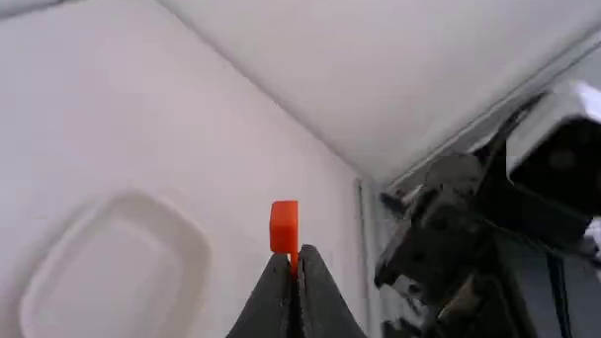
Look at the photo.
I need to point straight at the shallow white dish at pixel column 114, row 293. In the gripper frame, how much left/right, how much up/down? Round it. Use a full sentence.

To center the shallow white dish at pixel column 114, row 293 on the tool axis, the gripper moves 17 cm to the left and 23 cm down.

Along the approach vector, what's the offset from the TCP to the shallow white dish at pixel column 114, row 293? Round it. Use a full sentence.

Along where the gripper points, the separation between its tips and the shallow white dish at pixel column 114, row 293 is 19 cm.

